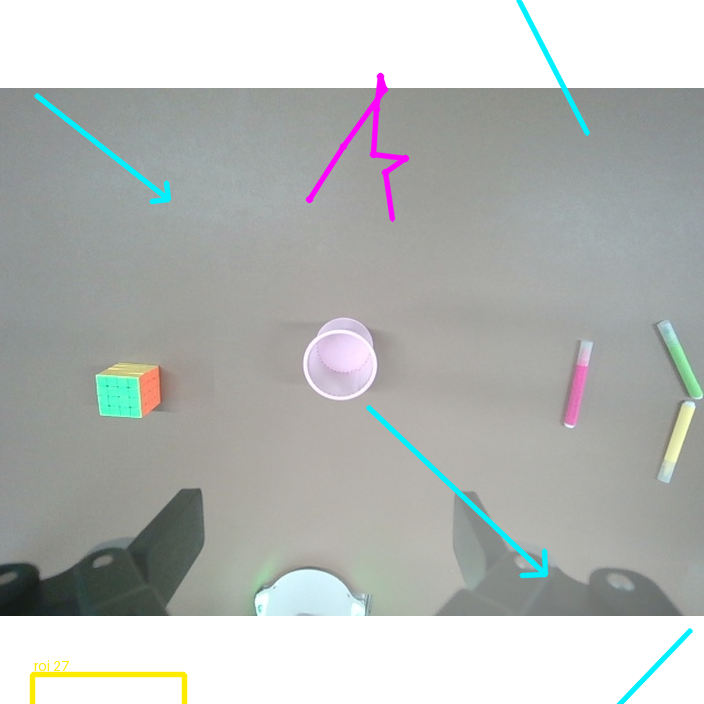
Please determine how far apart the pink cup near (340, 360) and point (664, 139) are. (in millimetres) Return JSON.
{"estimate_mm": 506}
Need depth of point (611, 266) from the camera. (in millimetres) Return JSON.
{"estimate_mm": 579}
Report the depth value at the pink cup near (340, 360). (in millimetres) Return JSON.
{"estimate_mm": 614}
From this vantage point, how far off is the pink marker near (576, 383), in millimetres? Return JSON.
{"estimate_mm": 617}
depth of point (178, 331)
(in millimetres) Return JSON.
{"estimate_mm": 618}
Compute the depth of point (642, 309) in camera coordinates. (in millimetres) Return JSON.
{"estimate_mm": 593}
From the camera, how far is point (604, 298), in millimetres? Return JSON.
{"estimate_mm": 591}
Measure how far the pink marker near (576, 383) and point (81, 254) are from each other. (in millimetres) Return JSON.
{"estimate_mm": 729}
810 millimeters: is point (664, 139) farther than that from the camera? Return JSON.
{"estimate": false}
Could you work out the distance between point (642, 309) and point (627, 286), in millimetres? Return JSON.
{"estimate_mm": 42}
